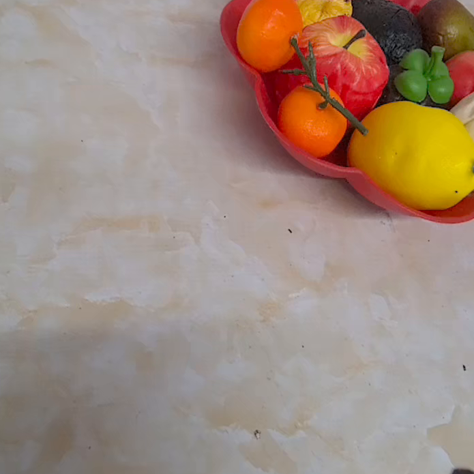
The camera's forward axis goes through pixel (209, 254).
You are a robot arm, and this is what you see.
Operator: Hey, could you tell me where the lemon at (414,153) sits relative to the gripper camera? Give me x, y, z in centimetres, with the axes defined as x right, y down, z forward.
Robot: (11.2, -4.8, 26.1)
